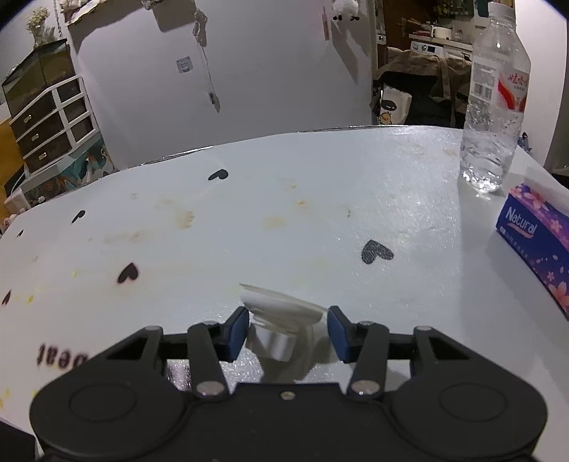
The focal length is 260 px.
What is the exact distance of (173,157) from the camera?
15.38 inches

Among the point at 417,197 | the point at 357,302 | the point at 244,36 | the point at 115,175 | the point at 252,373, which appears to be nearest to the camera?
the point at 252,373

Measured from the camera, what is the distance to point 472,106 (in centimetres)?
20.3

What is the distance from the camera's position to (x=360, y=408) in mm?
48

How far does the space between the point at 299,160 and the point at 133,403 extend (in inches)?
12.52

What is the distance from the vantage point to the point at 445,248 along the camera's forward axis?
19.7cm

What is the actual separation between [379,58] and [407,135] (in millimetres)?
648

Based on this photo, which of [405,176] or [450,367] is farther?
[405,176]

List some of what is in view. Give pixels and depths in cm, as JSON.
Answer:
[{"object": "white suction-cup hook", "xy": [277, 316], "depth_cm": 12.8}]

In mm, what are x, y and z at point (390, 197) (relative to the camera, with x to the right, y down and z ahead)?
(101, -49, 251)

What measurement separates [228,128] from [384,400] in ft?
3.312

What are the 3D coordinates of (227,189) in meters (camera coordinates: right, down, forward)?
(-0.073, -0.065, 0.296)

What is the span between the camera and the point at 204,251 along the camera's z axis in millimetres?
232

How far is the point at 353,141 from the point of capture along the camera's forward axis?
34.7 cm

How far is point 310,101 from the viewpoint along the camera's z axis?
0.842 metres

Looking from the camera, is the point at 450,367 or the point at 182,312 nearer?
the point at 450,367

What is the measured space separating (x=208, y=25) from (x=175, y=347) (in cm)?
96.4

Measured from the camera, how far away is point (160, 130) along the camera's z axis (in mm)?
880
